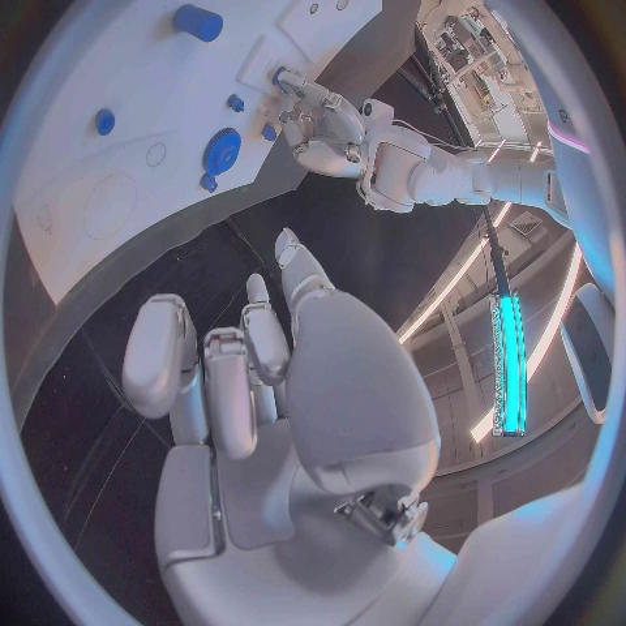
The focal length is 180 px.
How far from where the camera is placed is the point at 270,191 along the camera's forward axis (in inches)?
20.23

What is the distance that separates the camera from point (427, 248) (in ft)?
3.460

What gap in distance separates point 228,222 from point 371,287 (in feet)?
3.146

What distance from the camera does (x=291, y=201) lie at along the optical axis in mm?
911

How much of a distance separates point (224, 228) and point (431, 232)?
132.1 cm

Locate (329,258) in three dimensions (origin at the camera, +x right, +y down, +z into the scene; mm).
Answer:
(142, -273, 1082)

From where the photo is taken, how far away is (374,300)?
3.950 feet

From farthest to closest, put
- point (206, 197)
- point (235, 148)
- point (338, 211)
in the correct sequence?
1. point (338, 211)
2. point (206, 197)
3. point (235, 148)

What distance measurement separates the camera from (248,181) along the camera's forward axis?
0.345 meters

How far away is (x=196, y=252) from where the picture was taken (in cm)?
72.4

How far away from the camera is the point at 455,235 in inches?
39.93

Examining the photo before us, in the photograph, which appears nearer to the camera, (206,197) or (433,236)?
(206,197)

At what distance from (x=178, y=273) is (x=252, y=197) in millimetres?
499

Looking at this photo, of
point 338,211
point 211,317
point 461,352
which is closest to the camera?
point 211,317

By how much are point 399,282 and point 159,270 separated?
4.637ft

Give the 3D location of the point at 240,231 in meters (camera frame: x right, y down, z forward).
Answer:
(-0.371, -0.367, 0.909)

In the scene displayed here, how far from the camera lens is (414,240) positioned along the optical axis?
1.034m

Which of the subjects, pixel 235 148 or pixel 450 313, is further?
pixel 450 313

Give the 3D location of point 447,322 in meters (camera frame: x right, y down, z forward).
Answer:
(2.300, 0.128, 2.325)

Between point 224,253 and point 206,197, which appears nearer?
point 206,197

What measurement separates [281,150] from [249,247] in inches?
24.88

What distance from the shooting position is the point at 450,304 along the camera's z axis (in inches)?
98.10

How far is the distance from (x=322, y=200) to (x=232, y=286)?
2.046 ft
